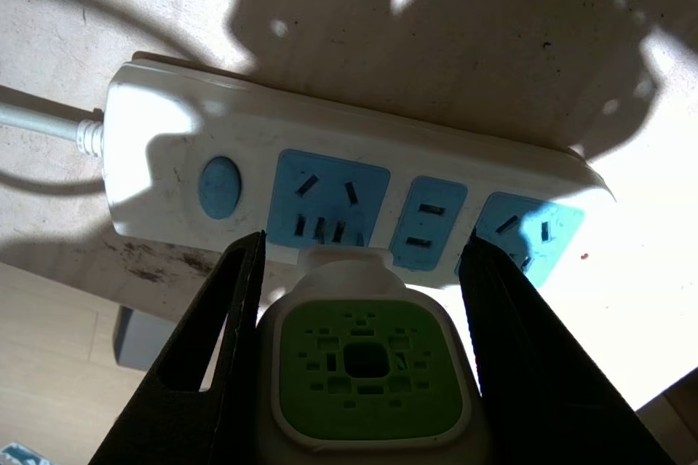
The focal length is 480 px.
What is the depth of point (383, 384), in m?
0.087
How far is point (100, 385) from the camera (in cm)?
140.3
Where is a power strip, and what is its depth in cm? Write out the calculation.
Position in the image: (330, 175)
Opposite edges: (103, 140), (577, 238)
Span in pixels = √((577 − 103)² + (238 − 140)²) = 484 px
Physical span ≈ 15.4 cm
Distance = focal length × physical span ÷ span in pixels = 480 × 15.4 ÷ 484 = 15.3 cm
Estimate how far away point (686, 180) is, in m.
0.177
